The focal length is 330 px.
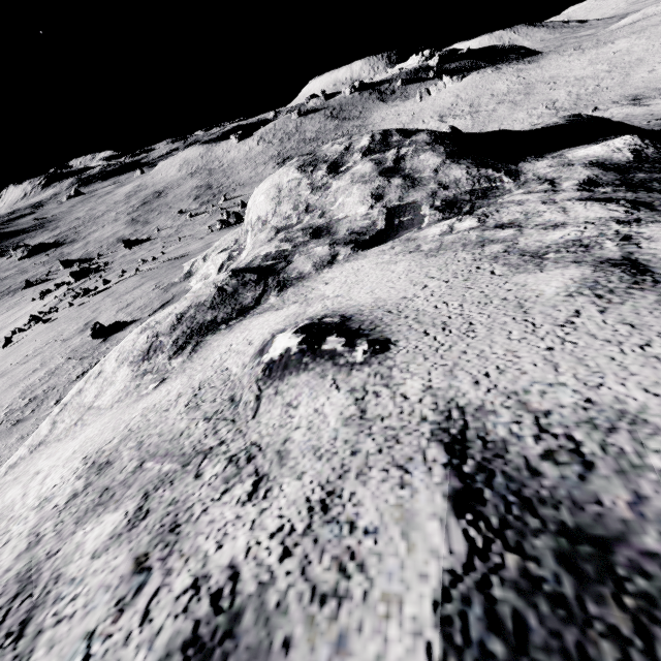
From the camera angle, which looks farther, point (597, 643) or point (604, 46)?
point (604, 46)

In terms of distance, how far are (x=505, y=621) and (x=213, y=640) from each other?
738 mm

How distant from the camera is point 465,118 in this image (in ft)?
175

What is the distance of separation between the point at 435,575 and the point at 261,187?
23.9ft

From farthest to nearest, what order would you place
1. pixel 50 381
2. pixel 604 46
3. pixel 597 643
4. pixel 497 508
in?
pixel 604 46
pixel 50 381
pixel 497 508
pixel 597 643

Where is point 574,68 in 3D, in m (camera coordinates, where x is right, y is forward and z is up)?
(35.27, 47.72, 37.80)

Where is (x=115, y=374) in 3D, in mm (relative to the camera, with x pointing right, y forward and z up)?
(-2297, 3525, -468)

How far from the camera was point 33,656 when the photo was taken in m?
1.00

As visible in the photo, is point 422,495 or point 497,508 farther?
point 422,495

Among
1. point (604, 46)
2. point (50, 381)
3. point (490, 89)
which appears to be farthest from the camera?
point (490, 89)

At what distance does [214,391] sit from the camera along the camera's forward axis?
2.16m

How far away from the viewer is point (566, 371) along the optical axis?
1.35 m

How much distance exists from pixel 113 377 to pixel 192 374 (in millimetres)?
1506

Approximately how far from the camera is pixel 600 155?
12.8ft

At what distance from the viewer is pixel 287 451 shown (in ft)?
4.66

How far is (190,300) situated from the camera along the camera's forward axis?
4.13 metres

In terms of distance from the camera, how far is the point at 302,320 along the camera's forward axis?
8.16 feet

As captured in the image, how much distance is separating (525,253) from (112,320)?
827cm

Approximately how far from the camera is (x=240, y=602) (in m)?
0.94

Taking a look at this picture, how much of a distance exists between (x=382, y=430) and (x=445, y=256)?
6.29 feet

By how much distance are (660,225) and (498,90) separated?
236ft

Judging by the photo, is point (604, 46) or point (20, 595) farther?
point (604, 46)

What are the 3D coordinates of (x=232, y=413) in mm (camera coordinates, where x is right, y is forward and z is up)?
(-551, 1866, -469)
